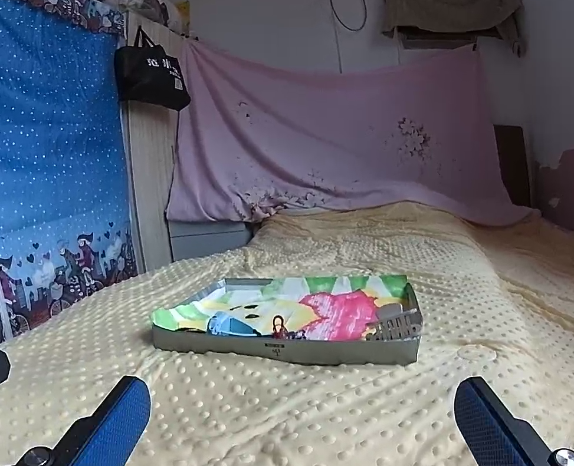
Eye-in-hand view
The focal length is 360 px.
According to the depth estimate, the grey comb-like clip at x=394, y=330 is 368mm from the camera.
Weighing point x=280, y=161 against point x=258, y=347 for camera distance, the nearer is point x=258, y=347.
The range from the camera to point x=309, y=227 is 1486mm.
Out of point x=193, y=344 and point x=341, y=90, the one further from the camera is point x=341, y=90.
